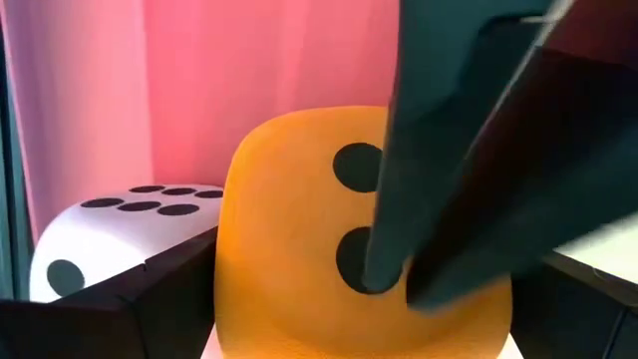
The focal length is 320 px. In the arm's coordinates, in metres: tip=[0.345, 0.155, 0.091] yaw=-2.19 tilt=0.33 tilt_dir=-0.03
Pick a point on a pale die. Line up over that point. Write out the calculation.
Pale die: pixel (131, 224)
Going straight down, the gripper lands at: (351, 238)
Error right in the image ≈ -0.089 m
Error up in the image ≈ 0.001 m
Image right, in the arm's axes = (cos(yaw), sin(yaw)) = (cos(-2.19), sin(-2.19)) = (-0.580, -0.814)
Image up, in the arm's axes = (-sin(yaw), cos(yaw)) = (0.814, -0.580)
Move = error right · image right + error up · image up = -0.089 · (-0.580, -0.814) + 0.001 · (0.814, -0.580) = (0.052, 0.072) m
Goal = tip + move = (0.345, 0.155) + (0.052, 0.072) = (0.397, 0.227) m
Length of the move = √(0.052² + 0.072²) = 0.089 m
Already lined up (within 0.02 m)? 0.089 ≥ 0.02, so no
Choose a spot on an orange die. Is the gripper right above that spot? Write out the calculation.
Orange die: pixel (298, 248)
Going straight down, the gripper lands at: (351, 238)
Error right in the image ≈ -0.010 m
Error up in the image ≈ 0.005 m (measured in the arm's xy plane; from this camera angle, the point appears below the landing spot)
Image right, in the arm's axes = (cos(yaw), sin(yaw)) = (cos(-2.19), sin(-2.19)) = (-0.580, -0.814)
Image up, in the arm's axes = (-sin(yaw), cos(yaw)) = (0.814, -0.580)
Move = error right · image right + error up · image up = -0.010 · (-0.580, -0.814) + 0.005 · (0.814, -0.580) = (0.010, 0.005) m
Goal = tip + move = (0.345, 0.155) + (0.010, 0.005) = (0.355, 0.160) m
Length of the move = √(0.010² + 0.005²) = 0.011 m
Lined up (within 0.02 m)? 0.011 < 0.02, so yes
